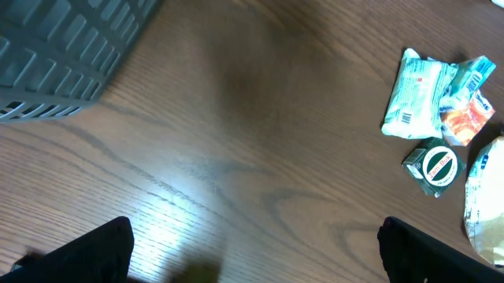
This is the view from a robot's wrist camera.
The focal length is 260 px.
The gripper tips — how far from the teal packet at (476, 69)?
[A] 74 mm [B] 397 mm [C] 130 mm [D] 227 mm
[B] 397 mm

Looking at the gripper, is the round logo at (439, 160) off to its left or its right?
[A] right [B] left
[A] right

fingertips to the round logo at (439, 160), forward component along the gripper's pointing direction only?
[A] 78 mm [B] 136 mm [C] 236 mm
[C] 236 mm

